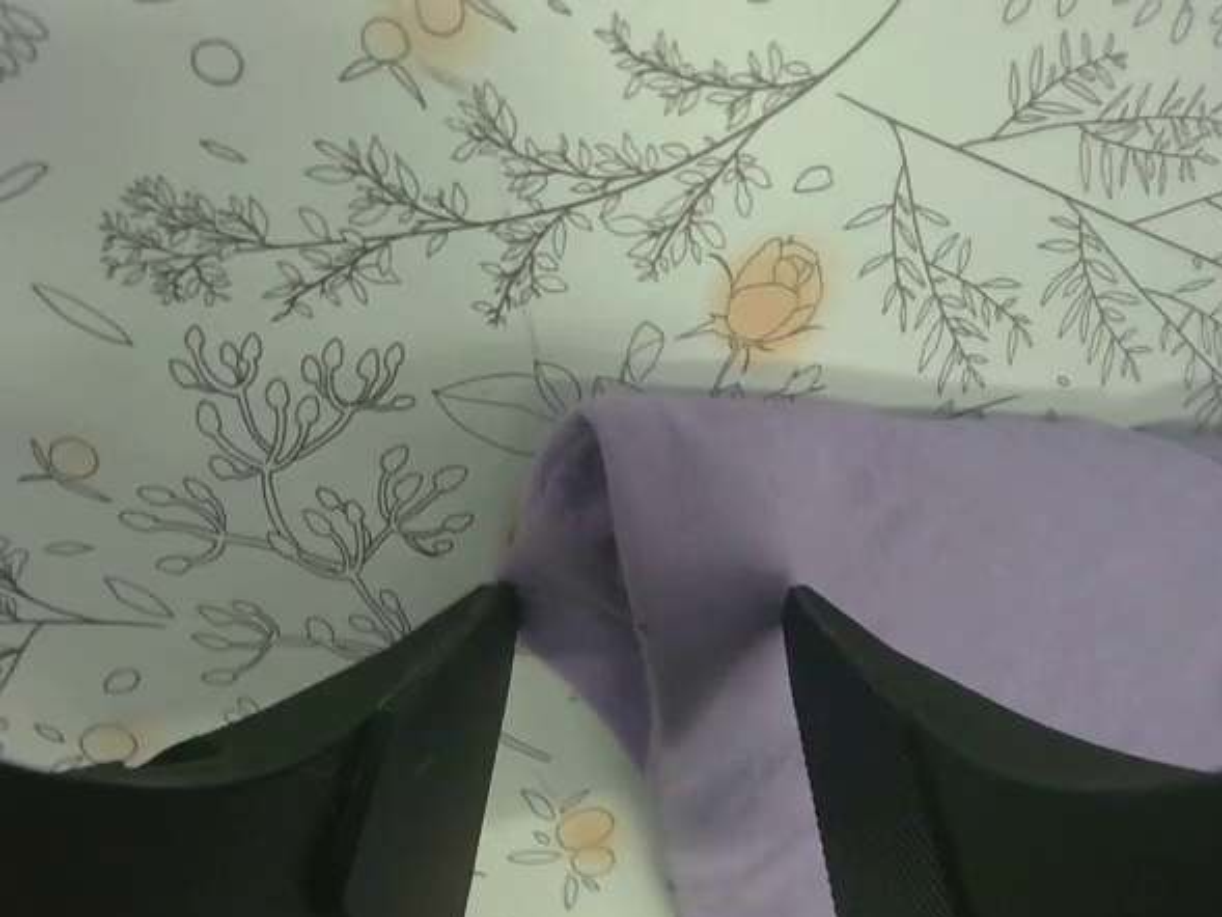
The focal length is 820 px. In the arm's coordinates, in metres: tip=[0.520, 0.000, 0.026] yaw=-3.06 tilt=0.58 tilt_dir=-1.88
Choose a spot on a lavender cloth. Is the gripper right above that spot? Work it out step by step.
Lavender cloth: at (1117, 581)
Where the gripper would land: (640, 603)
Offset right in the picture ~ 0.104 m
Offset up in the picture ~ -0.005 m (as if seen from straight overhead; perspective puts the point's pixel above the landing spot)
Picture right, in the arm's axes = (cos(yaw), sin(yaw)) = (cos(-3.06), sin(-3.06)) = (-0.997, -0.082)
Picture up, in the arm's axes = (-sin(yaw), cos(yaw)) = (0.082, -0.997)
Move = offset right * picture right + offset up * picture up = 0.104 * (-0.997, -0.082) + (-0.005) * (0.082, -0.997) = (-0.104, -0.004) m
Target = tip + move = (0.520, 0.000) + (-0.104, -0.004) = (0.416, -0.004) m
Length of the move = sqrt((-0.104)**2 + (-0.004)**2) = 0.104 m
Lined up (within 0.02 m)? 0.104 >= 0.02, so no
